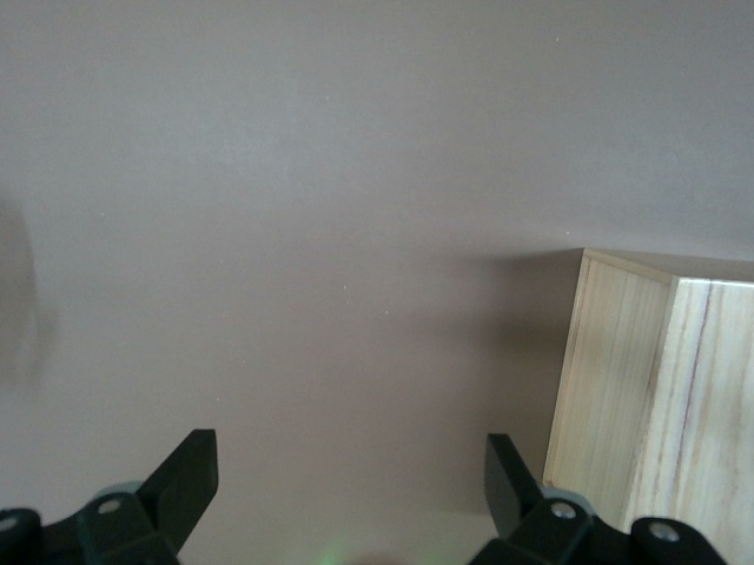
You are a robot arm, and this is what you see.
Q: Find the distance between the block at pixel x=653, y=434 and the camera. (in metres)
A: 0.42 m
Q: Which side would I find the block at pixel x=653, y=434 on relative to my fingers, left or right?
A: right
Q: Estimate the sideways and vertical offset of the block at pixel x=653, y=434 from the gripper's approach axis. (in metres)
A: right by 0.27 m; down by 0.10 m
